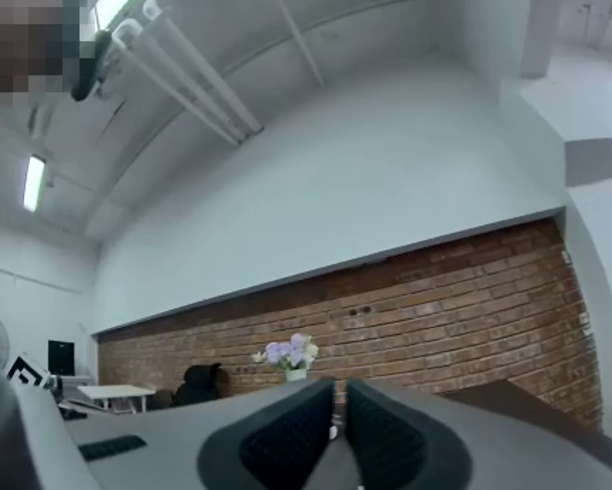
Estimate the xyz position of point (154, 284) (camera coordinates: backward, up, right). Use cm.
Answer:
(-175.6, -32.0, -138.1)

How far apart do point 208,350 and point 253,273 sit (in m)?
0.709

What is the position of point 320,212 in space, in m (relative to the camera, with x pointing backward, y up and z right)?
(-1.143, 0.175, 0.073)

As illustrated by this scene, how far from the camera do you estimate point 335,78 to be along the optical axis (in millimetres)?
1633

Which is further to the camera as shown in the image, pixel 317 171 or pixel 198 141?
pixel 198 141

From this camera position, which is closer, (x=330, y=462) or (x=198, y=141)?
(x=330, y=462)

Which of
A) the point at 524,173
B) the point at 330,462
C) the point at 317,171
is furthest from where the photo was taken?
the point at 317,171

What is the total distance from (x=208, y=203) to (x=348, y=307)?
1.387 metres

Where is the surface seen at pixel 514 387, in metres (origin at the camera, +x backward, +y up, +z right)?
(-0.444, -0.496, 0.738)

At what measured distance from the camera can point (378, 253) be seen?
36.42 inches

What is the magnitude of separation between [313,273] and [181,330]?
4.273ft

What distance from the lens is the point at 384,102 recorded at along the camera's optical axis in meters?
1.259

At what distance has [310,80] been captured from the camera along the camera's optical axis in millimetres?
1675

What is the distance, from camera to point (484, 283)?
2.440 feet

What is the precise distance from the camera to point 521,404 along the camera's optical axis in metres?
0.323

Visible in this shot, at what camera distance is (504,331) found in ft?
2.051

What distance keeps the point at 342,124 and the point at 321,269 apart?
982mm

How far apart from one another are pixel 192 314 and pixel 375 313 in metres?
1.397

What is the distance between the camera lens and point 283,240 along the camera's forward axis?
1194 millimetres

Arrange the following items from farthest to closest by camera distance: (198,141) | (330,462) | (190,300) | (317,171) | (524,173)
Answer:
(198,141), (190,300), (317,171), (524,173), (330,462)

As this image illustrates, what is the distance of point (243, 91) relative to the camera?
1.701 meters

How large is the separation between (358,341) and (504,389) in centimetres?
65.5
